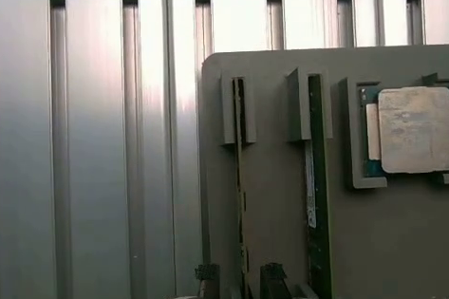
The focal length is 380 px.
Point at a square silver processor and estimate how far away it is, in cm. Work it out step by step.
Position in the image: (419, 117)
Edges: (417, 86), (421, 172)
Apparent size = sqrt((421 - 417)^2 + (172 - 86)^2) = 86 px
Actual size: about 4.3 cm
Distance = focal length * actual size / apparent size = 380 * 4.3 / 86 = 19.0 cm
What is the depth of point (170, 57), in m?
0.208
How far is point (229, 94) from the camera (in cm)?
18.9
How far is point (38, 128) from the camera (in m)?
0.203
